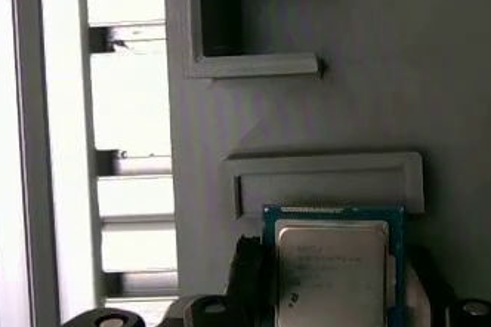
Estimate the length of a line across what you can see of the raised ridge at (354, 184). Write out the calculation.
Physical size ≈ 5.5 cm
Opposite edges: (233, 188), (423, 183)
Size in pixels = √((423 - 233)² + (188 - 183)²) = 190 px
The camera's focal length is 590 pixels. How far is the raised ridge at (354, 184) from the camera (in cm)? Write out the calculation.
Distance = focal length · physical size / size in pixels = 590 · 5.5 / 190 = 17.1 cm
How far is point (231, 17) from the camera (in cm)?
17.0
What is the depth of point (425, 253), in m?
0.153
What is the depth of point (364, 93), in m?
0.180
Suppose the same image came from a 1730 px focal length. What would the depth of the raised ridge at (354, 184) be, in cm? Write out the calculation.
Distance = focal length · physical size / size in pixels = 1730 · 5.5 / 190 = 50.1 cm
